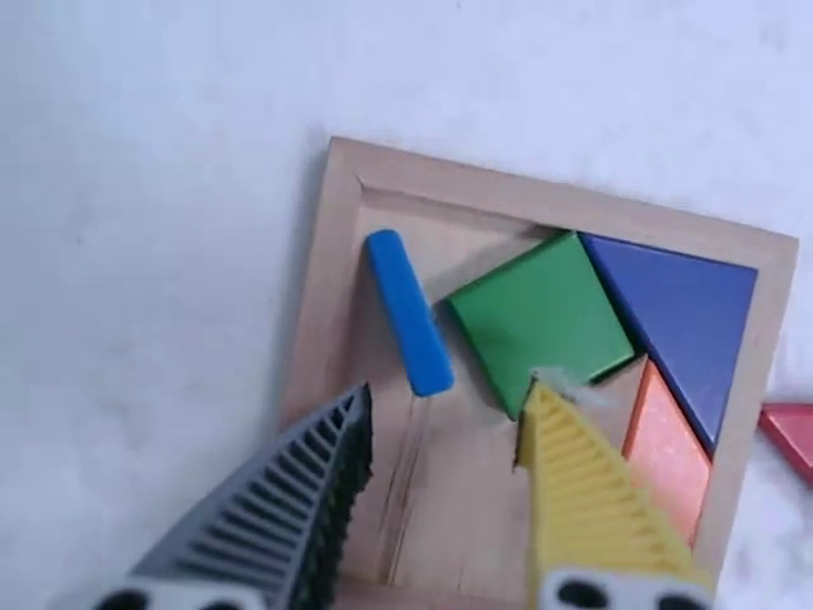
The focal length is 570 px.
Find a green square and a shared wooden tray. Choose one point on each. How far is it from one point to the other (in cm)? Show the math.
Green square: at (540, 319), depth ≈ 13.9 cm
Shared wooden tray: at (318, 254), depth ≈ 13.7 cm
Gap across the image ≈ 5.6 cm
Depth gap = 13.9 − 13.7 = 0.2 cm
Distance = √(gap across the image² + depth gap²) = √(5.6² + 0.2²) = 5.6 cm
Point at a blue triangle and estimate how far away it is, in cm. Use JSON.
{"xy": [680, 319], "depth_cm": 14.1}
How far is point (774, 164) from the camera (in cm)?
15.1
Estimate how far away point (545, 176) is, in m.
0.15
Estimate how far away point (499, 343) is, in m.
0.14
